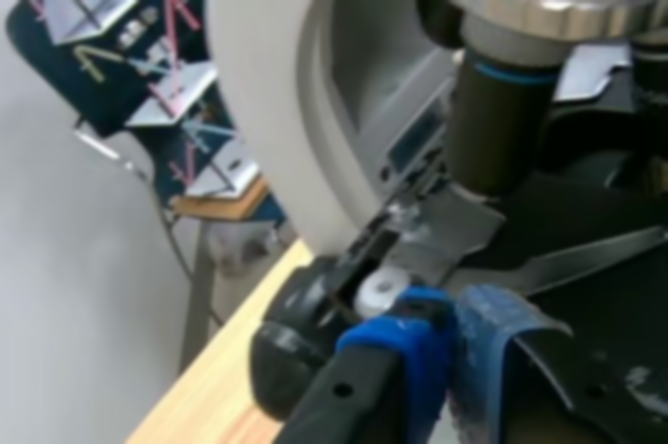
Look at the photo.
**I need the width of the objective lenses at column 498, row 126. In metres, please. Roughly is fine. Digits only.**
0.02

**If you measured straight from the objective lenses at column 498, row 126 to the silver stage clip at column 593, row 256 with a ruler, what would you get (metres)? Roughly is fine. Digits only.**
0.04

